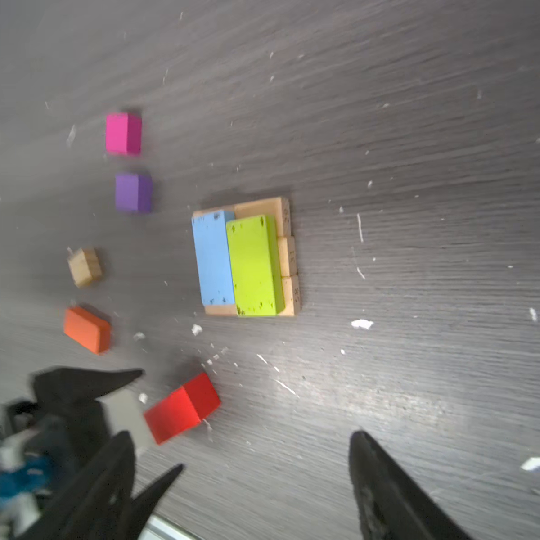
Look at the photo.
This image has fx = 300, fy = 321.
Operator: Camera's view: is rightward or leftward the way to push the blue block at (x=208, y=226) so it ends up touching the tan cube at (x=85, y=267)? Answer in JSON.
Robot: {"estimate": "leftward"}
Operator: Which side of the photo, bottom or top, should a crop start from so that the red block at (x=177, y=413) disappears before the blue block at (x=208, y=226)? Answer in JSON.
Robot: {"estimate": "bottom"}
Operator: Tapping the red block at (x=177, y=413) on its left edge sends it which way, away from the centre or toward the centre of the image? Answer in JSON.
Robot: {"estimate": "toward the centre"}
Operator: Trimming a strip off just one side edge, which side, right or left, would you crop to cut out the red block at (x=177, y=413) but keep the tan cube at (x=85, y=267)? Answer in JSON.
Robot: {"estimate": "right"}
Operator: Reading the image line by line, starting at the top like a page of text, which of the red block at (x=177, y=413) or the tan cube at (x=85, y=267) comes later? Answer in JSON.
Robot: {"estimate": "the red block"}
